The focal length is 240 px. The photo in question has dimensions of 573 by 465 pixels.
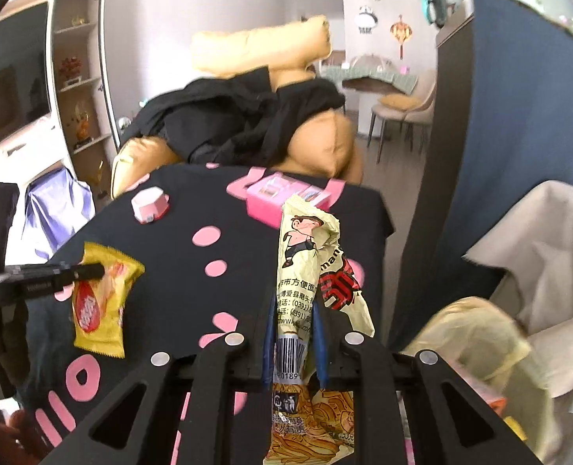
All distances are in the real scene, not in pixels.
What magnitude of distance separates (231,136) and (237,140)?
8.4 centimetres

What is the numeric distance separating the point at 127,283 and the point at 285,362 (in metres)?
0.22

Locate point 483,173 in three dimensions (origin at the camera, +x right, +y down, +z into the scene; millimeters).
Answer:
(311, -94, 282)

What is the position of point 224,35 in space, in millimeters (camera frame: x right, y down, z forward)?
(-292, -907, 817)

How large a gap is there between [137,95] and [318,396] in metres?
2.48

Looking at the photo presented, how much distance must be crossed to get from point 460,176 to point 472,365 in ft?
0.92

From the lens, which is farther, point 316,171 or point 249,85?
point 249,85

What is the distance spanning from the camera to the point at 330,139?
49.5cm

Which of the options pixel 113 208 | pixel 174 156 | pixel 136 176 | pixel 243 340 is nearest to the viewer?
pixel 243 340

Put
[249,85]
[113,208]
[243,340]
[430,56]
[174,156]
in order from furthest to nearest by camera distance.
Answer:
[430,56] → [249,85] → [174,156] → [113,208] → [243,340]

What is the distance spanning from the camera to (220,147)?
0.57 m

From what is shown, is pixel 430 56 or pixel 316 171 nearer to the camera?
pixel 316 171

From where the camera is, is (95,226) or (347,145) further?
(347,145)

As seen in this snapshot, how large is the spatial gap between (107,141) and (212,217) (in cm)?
183.2

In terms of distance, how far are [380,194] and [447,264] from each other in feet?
0.65

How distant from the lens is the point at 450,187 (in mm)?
356

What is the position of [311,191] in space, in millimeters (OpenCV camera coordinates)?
(37, -61, 359)

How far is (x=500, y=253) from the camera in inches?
11.82

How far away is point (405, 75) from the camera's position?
1.72 m

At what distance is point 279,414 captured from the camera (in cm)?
8.6

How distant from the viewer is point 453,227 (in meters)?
0.36

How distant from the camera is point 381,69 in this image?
2.01 m

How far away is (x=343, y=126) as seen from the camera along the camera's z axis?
0.51 m
